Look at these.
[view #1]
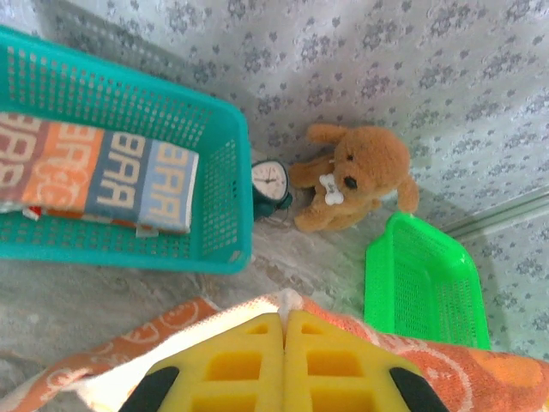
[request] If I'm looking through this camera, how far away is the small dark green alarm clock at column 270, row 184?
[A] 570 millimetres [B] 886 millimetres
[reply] A
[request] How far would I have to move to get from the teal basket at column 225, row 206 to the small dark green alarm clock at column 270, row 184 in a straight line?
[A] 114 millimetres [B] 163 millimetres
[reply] A
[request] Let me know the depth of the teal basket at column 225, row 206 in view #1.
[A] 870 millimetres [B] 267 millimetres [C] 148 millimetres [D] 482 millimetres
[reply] D
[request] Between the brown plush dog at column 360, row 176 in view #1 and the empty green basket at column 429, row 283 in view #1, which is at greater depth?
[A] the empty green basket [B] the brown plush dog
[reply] A
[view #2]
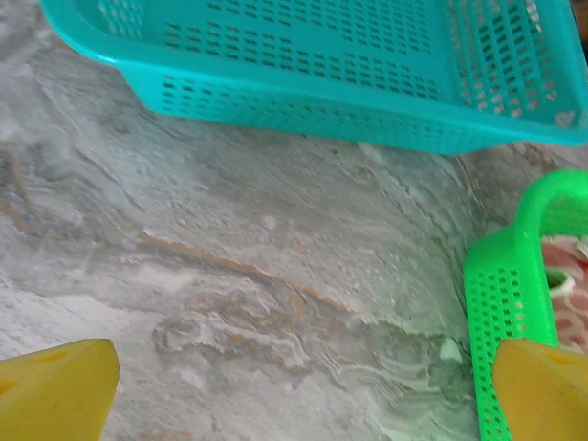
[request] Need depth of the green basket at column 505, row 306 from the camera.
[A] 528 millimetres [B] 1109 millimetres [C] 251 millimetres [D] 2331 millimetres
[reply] C
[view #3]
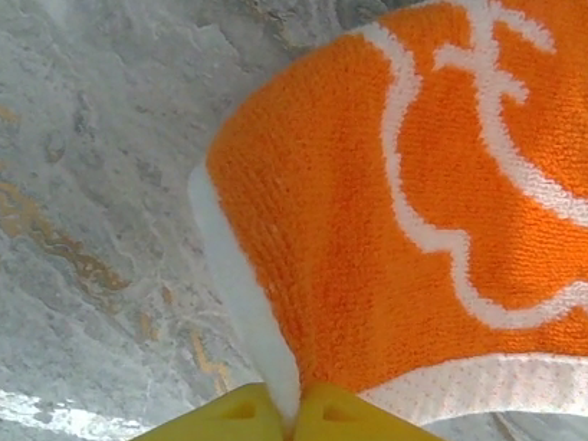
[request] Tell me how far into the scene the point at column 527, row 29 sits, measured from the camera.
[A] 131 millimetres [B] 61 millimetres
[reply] A
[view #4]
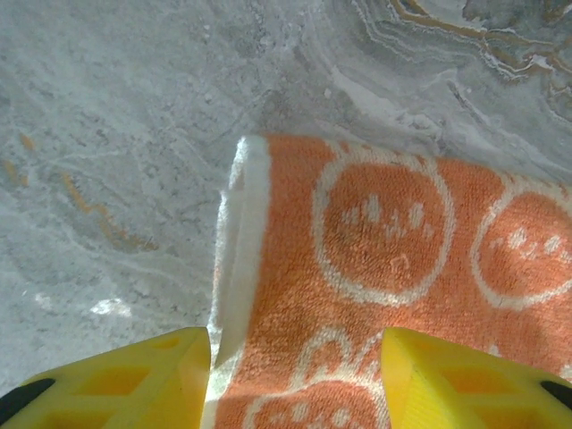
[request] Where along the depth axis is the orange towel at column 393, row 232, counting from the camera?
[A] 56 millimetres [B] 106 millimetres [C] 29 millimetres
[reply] B
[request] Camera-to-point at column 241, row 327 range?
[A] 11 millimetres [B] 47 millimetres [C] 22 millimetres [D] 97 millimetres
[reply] D
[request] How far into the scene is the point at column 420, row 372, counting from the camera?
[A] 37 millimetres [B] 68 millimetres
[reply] B
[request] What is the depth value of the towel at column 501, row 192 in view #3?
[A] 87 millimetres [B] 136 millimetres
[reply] B
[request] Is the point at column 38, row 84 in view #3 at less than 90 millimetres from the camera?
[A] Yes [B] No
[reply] B
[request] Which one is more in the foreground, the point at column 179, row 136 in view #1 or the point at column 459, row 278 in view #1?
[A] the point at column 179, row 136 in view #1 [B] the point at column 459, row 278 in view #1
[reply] A
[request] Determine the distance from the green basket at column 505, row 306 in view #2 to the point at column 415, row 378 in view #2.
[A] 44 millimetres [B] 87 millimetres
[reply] B
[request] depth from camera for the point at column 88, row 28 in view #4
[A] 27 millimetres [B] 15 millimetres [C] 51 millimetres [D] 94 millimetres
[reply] D
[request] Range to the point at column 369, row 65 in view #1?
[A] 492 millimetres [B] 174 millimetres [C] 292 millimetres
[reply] A
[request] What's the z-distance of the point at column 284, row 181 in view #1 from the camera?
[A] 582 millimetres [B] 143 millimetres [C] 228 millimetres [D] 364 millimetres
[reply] A
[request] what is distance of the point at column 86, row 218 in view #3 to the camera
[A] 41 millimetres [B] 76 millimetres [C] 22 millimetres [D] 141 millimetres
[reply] D
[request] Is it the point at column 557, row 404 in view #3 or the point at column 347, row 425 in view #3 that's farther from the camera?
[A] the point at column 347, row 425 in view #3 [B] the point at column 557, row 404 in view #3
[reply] B
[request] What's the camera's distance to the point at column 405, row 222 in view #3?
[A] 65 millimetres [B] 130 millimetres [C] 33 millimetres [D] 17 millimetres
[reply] B
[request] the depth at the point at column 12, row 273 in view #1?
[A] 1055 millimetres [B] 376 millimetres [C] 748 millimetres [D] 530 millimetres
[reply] B
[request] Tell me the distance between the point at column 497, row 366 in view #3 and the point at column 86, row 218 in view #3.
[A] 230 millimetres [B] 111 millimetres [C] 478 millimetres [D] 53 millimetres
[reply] B
